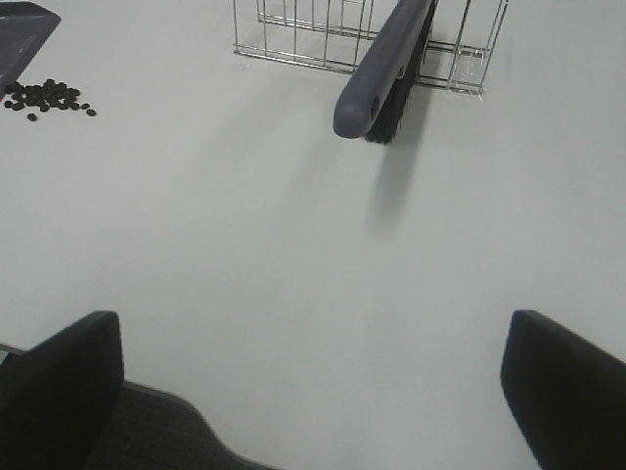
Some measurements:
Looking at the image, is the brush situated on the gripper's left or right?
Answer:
Right.
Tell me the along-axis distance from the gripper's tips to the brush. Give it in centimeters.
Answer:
29 centimeters.
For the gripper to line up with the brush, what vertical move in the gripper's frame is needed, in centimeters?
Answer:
5 centimeters up.
